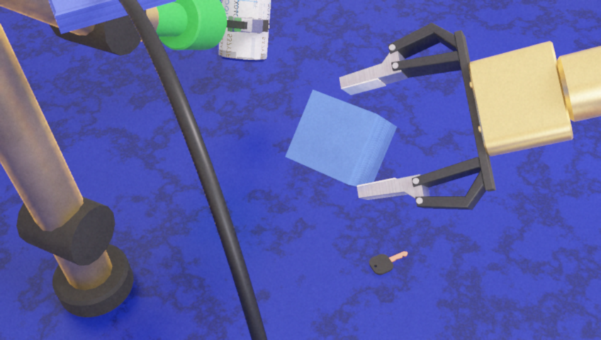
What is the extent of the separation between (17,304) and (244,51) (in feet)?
1.53

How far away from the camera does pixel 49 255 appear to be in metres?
0.85

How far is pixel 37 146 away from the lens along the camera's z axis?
0.61 meters

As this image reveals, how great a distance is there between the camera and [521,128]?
447 millimetres

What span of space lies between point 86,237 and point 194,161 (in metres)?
0.40

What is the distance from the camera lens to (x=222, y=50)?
955 mm

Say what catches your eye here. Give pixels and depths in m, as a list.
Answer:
- block [341, 139]: 0.485 m
- key [384, 263]: 0.821 m

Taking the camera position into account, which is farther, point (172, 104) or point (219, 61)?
point (219, 61)

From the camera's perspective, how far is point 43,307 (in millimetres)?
799

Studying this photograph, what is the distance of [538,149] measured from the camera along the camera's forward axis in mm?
957

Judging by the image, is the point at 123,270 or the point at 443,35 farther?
the point at 123,270

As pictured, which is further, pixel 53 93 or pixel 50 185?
pixel 53 93

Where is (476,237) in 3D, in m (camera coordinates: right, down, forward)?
(0.236, 0.091, 0.848)

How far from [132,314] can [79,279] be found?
0.08 meters

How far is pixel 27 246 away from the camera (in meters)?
0.87

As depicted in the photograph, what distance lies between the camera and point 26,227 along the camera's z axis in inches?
27.59

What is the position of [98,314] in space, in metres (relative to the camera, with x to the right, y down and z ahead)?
(-0.249, 0.178, 0.781)
